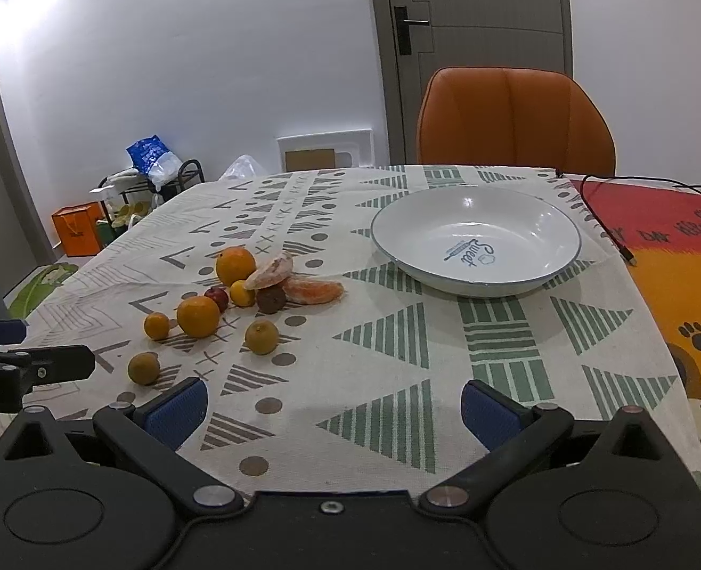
[request] Give me the range from the camera to the point at [257, 348]. (Unit: mm) Digits only.
[reply] 301
[request] Estimate the true distance between the point at [282, 145] and the point at [37, 235]. (Unit: mm) Digits only.
[reply] 1887
[request] Is the point at [365, 265] out past 220 mm from the camera? (yes/no)
[reply] yes
[request] Estimate depth: the point at [238, 366]. (Unit: mm) Digits only.
[reply] 295
[request] How far does the point at [368, 133] lie from the point of view of this shot? (Unit: mm) Digits only.
[reply] 1752
[request] What is the distance between the camera and the point at [37, 235]? (Unit: mm) Digits only.
[reply] 2113
[request] How much is the distance from the point at [374, 445] to the point at [257, 348]? (Unit: mm) Digits only.
[reply] 124
[request] how far away is the point at [282, 145] from the camera in this shot
(Unit: mm) Digits only.
[reply] 1825
